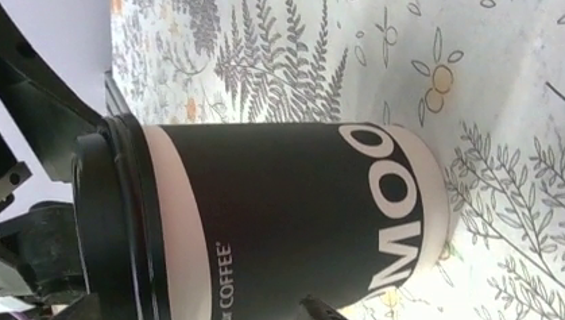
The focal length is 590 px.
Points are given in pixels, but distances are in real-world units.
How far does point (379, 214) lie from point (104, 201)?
86 mm

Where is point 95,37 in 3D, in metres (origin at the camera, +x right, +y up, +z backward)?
(-0.238, 0.154, -0.732)

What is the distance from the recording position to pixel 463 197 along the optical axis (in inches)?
8.02

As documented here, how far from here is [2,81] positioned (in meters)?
0.25

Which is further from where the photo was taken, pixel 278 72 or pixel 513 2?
pixel 278 72

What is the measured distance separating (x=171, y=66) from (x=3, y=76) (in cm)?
24.6

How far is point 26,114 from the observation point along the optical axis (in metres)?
0.25

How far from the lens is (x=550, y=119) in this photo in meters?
0.17

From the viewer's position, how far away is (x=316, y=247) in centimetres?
17.6

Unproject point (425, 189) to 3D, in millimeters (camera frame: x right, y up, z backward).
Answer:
(47, -11, -203)

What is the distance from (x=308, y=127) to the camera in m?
0.20

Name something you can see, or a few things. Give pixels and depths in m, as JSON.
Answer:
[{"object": "cup", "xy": [271, 238], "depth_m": 0.168}]

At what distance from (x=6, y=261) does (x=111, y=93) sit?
23.25 inches

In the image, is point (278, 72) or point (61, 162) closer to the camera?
point (61, 162)

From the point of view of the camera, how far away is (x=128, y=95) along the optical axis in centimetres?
64.5

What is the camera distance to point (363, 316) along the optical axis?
26.5 cm

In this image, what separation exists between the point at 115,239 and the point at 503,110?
0.393 feet

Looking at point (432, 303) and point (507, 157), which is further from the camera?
point (432, 303)
